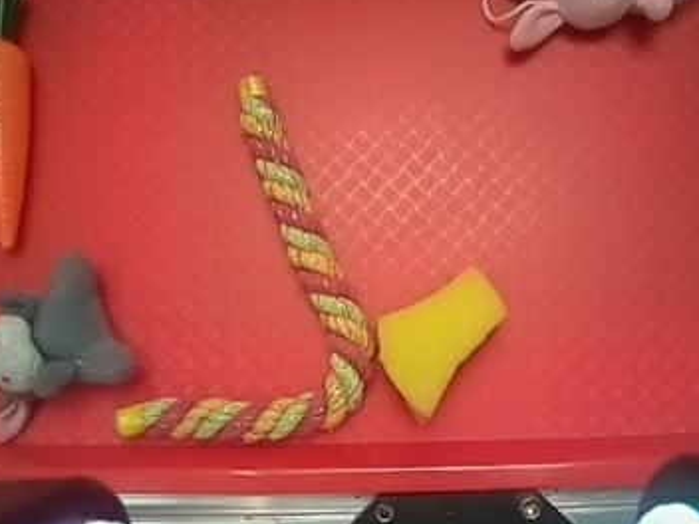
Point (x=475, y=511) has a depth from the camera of 0.26 metres.
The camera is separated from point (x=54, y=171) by 0.30 metres.
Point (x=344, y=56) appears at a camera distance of 0.30 metres.
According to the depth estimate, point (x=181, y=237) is 0.29 metres from the camera.
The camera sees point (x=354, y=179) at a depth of 0.29 metres.
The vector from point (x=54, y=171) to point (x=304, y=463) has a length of 0.17 metres.
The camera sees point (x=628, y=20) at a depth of 0.30 metres.
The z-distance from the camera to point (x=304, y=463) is 0.27 metres.
